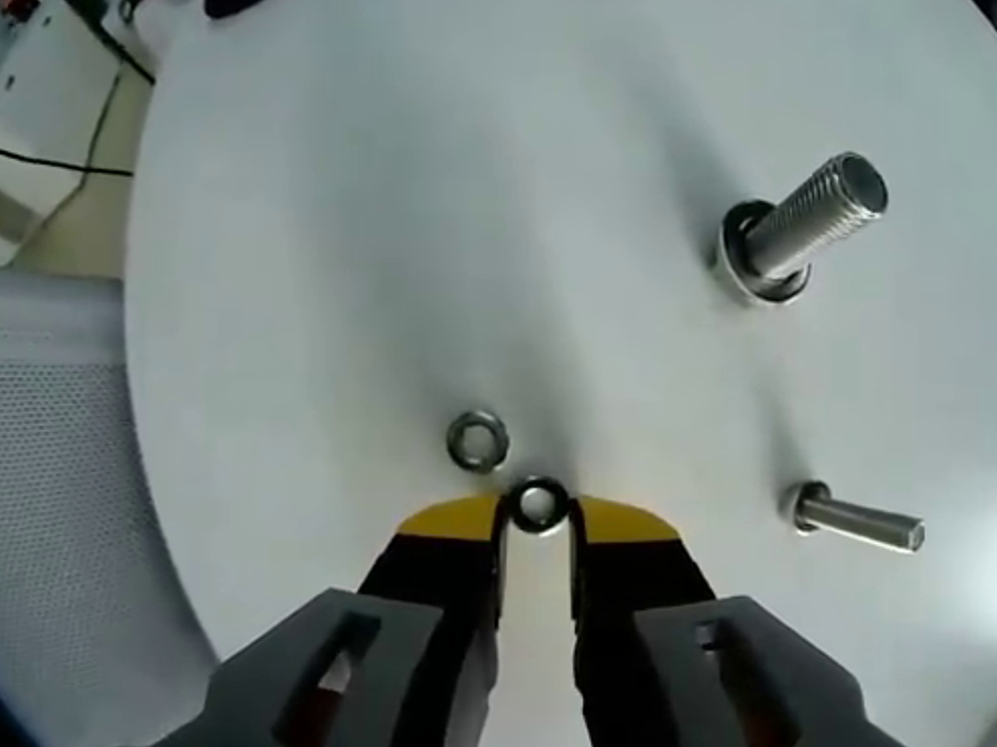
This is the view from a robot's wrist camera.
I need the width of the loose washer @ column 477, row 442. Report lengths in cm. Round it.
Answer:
around 2 cm
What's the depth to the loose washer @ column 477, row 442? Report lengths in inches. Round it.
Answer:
around 5 in
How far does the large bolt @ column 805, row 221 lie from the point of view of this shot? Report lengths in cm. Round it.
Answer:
around 9 cm
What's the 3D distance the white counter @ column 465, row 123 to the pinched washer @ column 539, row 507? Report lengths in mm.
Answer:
around 142 mm
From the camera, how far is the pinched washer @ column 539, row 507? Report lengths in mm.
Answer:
around 125 mm
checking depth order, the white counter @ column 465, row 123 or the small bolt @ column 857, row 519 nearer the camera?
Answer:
the small bolt
